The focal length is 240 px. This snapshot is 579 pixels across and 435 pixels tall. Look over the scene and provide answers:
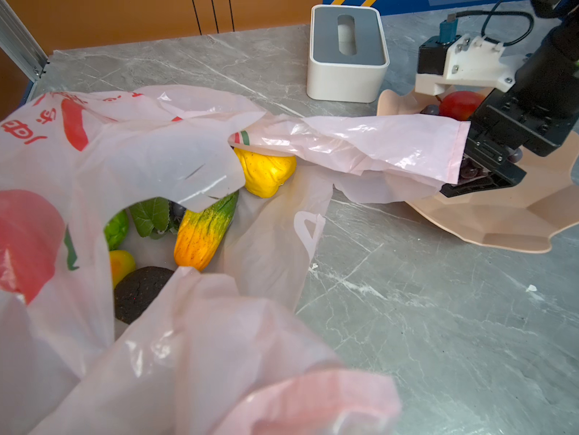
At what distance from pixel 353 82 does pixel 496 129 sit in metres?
0.22

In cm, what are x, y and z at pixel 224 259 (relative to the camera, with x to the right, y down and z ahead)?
(-7.7, 4.6, 28.6)

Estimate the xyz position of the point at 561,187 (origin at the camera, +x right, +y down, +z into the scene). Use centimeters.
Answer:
(32.8, -3.4, 29.6)

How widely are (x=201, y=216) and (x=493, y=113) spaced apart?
0.974ft

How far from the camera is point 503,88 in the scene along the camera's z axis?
0.23m

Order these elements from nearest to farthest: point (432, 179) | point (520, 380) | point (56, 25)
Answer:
point (432, 179) → point (520, 380) → point (56, 25)

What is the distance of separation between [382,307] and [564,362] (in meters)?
0.18

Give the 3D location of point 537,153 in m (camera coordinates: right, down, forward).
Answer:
(0.217, -0.052, 0.215)

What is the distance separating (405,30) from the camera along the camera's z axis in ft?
1.74

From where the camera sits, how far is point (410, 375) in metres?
0.24

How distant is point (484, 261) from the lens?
298 millimetres

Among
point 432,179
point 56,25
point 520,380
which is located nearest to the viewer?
point 432,179

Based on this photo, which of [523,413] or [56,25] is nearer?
[523,413]

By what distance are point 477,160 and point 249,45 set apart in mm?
462

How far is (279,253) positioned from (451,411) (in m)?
0.22

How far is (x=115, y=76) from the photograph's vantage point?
1.434ft

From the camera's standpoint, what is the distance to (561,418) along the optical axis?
23.2 cm

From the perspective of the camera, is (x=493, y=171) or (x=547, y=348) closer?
(x=493, y=171)

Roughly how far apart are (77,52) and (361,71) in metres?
0.54

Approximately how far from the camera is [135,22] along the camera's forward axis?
1.592 feet

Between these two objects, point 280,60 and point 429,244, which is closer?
point 429,244

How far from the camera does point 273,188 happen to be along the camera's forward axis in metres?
0.30

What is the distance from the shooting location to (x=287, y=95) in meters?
0.42
